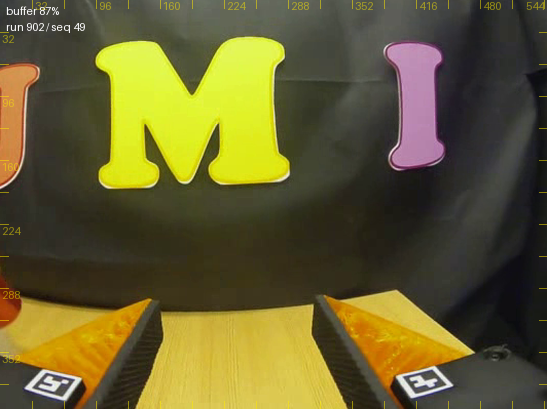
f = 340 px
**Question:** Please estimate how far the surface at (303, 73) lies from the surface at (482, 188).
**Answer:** 22.3 in.

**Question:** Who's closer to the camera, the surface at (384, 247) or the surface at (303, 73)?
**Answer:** The surface at (303, 73).

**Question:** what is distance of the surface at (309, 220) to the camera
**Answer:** 26.7 in.

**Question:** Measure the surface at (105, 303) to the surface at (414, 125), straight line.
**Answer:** 33.0 in.

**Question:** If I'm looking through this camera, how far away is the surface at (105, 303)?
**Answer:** 26.7 in.

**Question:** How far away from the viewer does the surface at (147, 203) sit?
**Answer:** 23.9 in.

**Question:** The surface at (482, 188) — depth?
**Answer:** 28.7 in.

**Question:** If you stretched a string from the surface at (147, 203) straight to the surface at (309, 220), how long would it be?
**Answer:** 12.9 in.

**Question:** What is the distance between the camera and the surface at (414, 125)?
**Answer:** 25.6 in.

